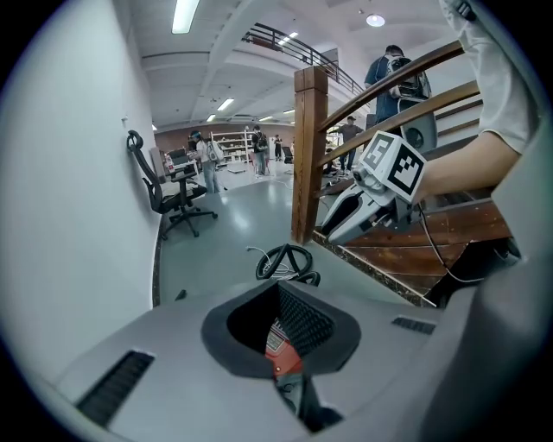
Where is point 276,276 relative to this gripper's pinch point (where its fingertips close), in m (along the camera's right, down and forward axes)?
(-0.004, 0.357, 0.774)

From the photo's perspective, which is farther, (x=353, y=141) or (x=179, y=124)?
(x=179, y=124)

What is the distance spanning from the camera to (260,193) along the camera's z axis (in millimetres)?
2306

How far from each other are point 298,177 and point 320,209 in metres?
0.944

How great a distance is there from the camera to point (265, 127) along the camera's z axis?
5.484 metres

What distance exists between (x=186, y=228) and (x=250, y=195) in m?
1.176

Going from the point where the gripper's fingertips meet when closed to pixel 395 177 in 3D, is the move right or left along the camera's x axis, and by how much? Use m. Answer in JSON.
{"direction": "right", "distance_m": 0.141}

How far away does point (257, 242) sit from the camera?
1.207 metres

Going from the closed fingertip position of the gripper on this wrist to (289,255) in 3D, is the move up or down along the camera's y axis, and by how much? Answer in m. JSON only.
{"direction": "down", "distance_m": 0.201}

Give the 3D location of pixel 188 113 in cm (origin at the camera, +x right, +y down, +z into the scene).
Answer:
(-338.8, -409.6, 367.3)

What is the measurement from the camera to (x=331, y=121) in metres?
0.603

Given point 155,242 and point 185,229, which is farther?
point 185,229

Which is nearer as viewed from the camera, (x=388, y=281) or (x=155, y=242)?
(x=388, y=281)

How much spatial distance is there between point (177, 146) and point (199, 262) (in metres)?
6.291

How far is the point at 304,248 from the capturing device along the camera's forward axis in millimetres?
1138

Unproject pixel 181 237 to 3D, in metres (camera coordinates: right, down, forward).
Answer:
(-1.039, 0.208, 1.253)

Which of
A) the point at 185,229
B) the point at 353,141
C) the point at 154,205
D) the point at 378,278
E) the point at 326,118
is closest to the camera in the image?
the point at 353,141

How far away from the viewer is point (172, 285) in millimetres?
767

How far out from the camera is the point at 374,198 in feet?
0.548

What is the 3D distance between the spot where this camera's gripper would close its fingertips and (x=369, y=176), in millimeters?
196

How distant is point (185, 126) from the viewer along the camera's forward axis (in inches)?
172.04

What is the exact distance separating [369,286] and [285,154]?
474.2 centimetres

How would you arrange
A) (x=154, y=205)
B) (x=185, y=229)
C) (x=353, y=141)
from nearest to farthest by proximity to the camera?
1. (x=353, y=141)
2. (x=154, y=205)
3. (x=185, y=229)

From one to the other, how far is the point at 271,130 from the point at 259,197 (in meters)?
5.227

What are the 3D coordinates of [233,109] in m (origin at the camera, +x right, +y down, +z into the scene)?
(-1.686, -4.357, 4.149)

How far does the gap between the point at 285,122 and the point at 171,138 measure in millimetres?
5350

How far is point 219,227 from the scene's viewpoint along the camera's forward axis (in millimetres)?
1423
